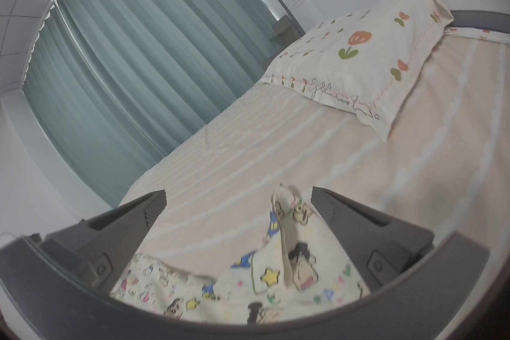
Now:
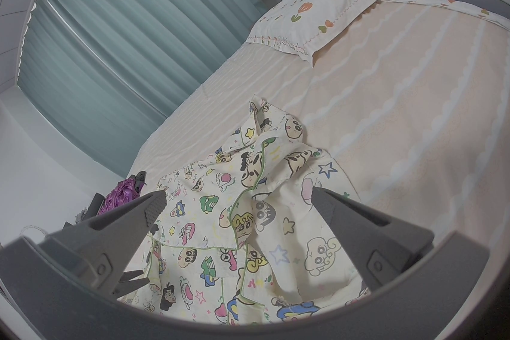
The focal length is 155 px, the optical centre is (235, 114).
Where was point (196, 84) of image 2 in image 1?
[201, 123]
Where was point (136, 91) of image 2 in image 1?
[135, 123]
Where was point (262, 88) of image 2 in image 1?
[290, 162]
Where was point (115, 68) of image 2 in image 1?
[116, 94]
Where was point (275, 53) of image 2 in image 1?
[306, 103]
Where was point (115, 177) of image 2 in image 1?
[105, 206]
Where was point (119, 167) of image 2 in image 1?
[110, 196]
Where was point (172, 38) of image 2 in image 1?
[179, 70]
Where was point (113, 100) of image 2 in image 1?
[111, 128]
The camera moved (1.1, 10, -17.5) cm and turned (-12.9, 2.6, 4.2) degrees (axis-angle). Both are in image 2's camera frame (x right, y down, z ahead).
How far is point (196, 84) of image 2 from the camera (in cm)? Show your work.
Same point in image 1: (201, 123)
Lens distortion: small
Corrected for the turn = (201, 123) rotated by (12.9, -2.6, -4.2) degrees = (193, 91)
Disparity in y = 91 - 84 = 7 px, too small to triangulate
Depth ≈ 158.5 cm
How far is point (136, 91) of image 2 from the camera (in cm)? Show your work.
Same point in image 1: (135, 123)
Lens distortion: too large to triangulate
Depth ≈ 153.0 cm
